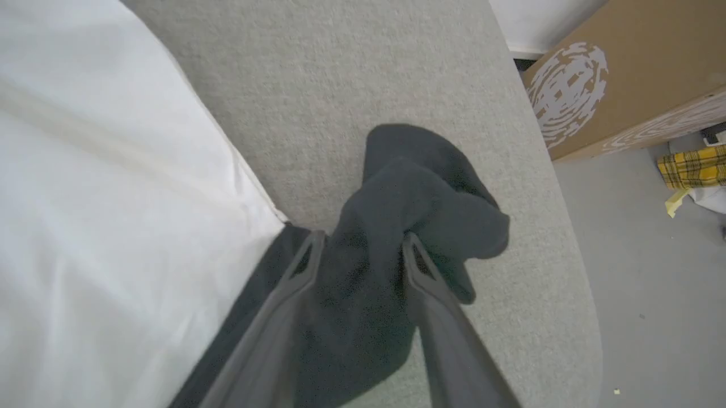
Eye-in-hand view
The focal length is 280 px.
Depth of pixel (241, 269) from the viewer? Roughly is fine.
12 centimetres

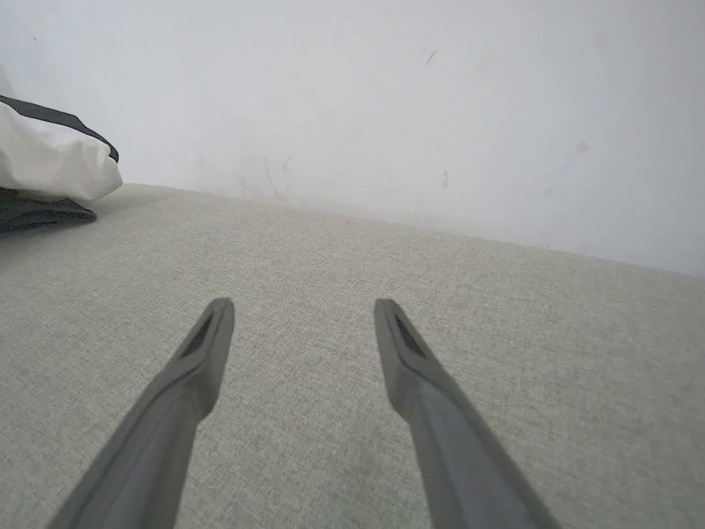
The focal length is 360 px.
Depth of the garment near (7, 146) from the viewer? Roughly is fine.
28 centimetres

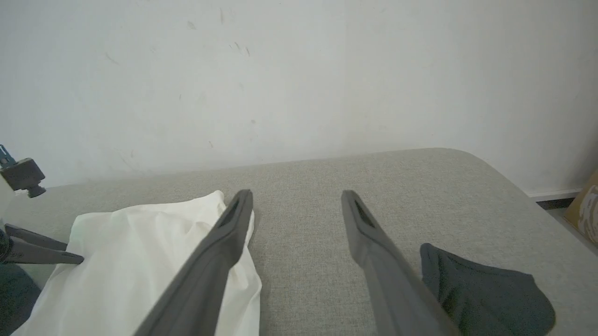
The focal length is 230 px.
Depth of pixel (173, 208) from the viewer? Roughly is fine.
35 centimetres

